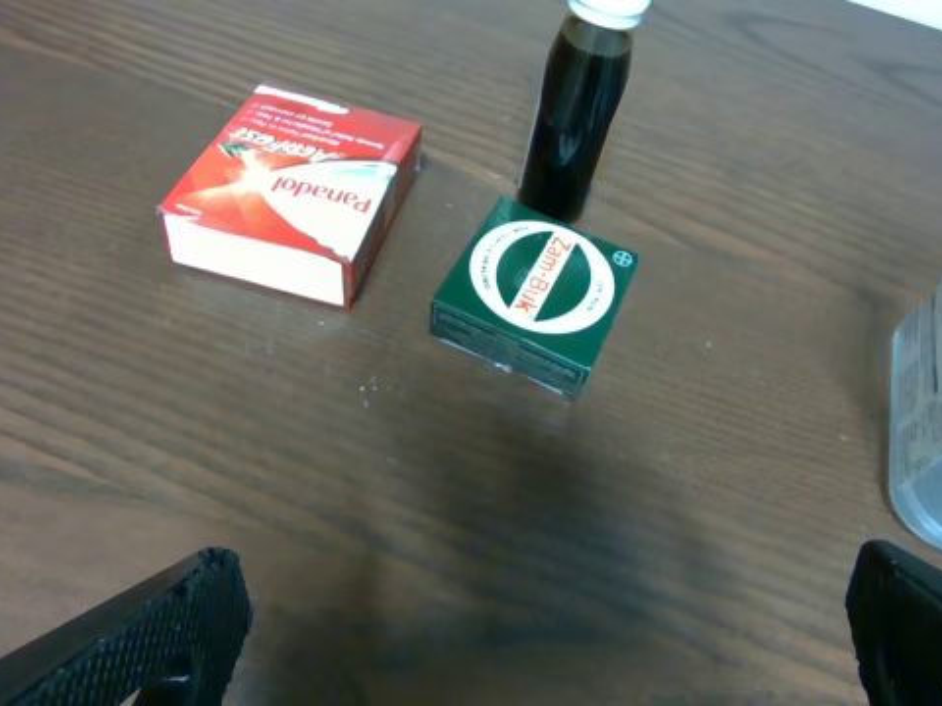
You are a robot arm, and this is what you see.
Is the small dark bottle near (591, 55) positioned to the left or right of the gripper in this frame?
Right
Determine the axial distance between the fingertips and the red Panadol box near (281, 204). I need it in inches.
6.4 inches
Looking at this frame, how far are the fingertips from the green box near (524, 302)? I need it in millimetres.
149 millimetres
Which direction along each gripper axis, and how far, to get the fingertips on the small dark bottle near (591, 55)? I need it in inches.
0.9 inches right, 2.7 inches up, 7.4 inches forward
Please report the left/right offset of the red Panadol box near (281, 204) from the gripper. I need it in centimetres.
9.2 centimetres left
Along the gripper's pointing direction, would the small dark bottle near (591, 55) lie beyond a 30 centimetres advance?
No
